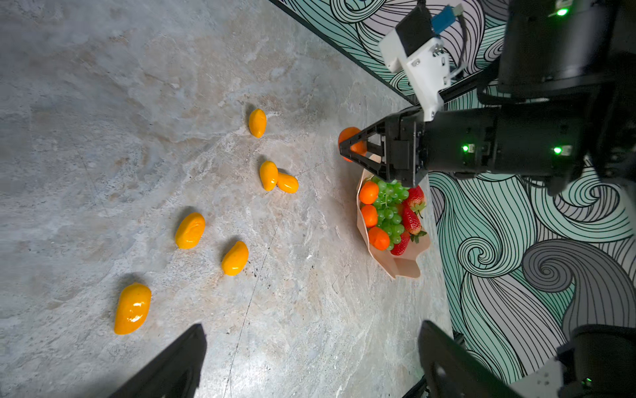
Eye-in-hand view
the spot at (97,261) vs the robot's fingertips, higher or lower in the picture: Higher.
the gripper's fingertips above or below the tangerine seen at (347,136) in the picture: Below.
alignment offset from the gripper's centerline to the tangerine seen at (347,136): Right: 4.5 cm, then up: 2.9 cm.
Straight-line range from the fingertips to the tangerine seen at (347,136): 23.9 cm.
